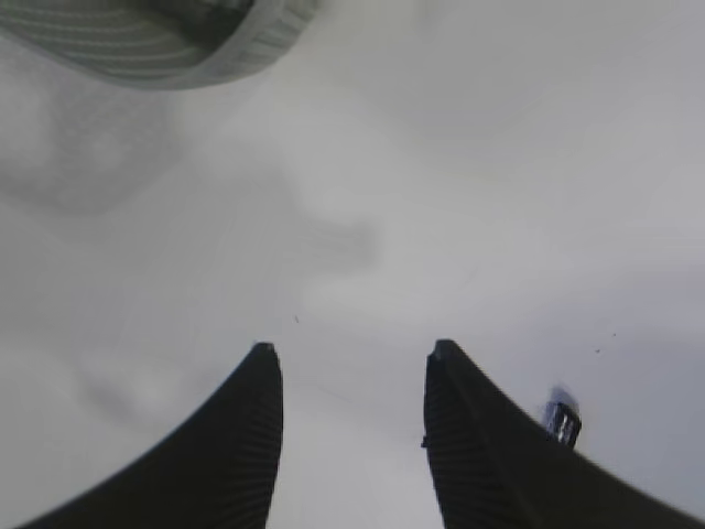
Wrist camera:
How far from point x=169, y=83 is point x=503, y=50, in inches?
5.1 in
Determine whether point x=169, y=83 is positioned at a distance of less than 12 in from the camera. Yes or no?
yes
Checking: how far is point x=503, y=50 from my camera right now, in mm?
208 mm
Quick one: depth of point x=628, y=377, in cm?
22.9 cm
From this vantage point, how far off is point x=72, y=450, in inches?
10.8 in
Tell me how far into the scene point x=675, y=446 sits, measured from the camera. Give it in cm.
23.3 cm
